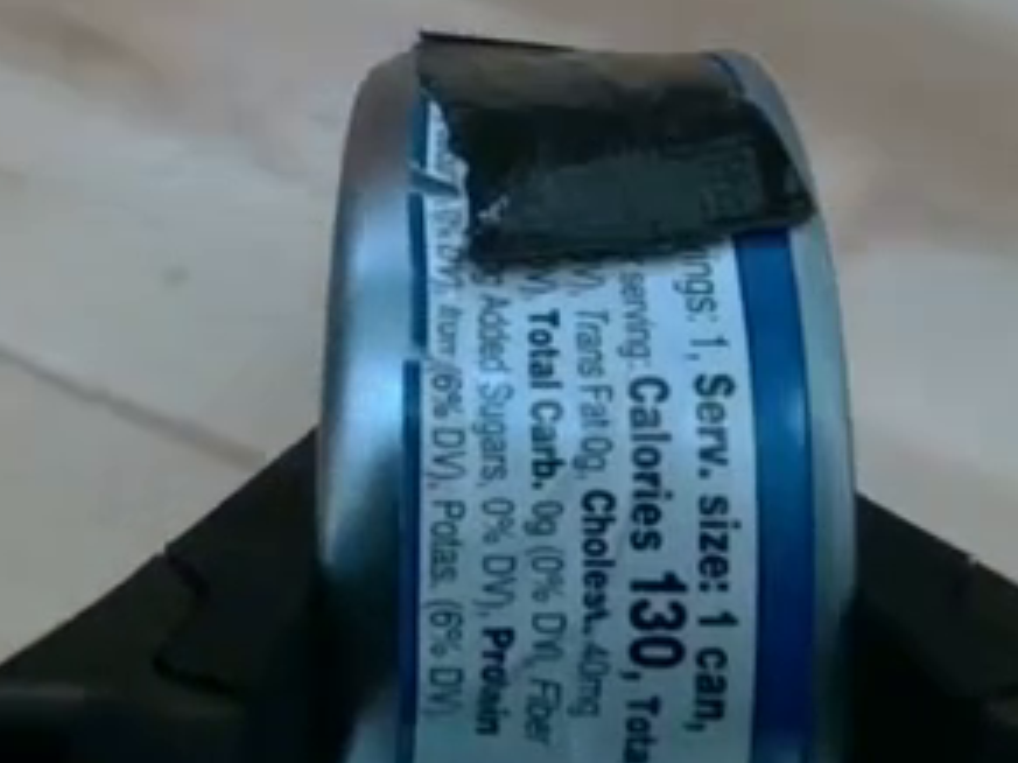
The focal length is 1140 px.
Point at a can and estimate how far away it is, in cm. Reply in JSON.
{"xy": [585, 456], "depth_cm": 7.1}
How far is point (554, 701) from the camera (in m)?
0.070
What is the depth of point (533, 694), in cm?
7.0
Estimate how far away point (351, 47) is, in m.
0.199
